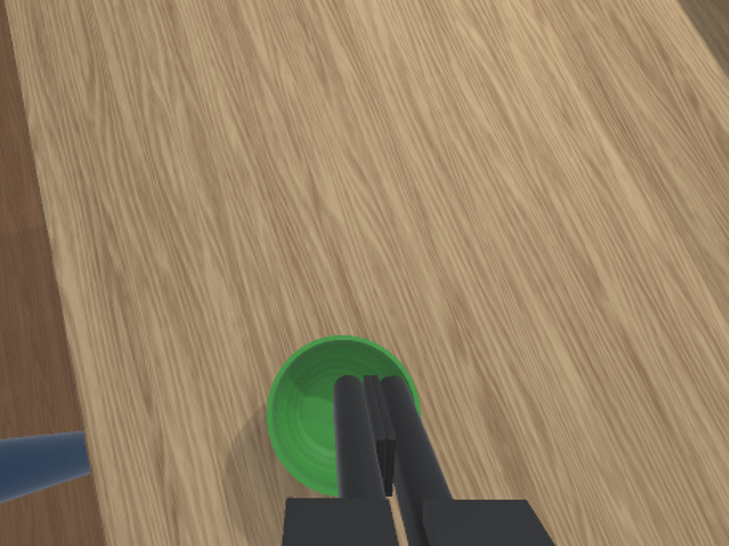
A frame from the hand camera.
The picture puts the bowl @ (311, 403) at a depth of 305 mm.
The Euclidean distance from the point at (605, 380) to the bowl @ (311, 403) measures 213 mm.
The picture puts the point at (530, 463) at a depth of 324 mm.
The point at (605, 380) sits 351 mm from the camera.
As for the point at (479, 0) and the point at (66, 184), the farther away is the point at (479, 0).
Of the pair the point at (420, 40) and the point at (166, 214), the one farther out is the point at (420, 40).
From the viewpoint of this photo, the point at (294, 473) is 259 mm away.
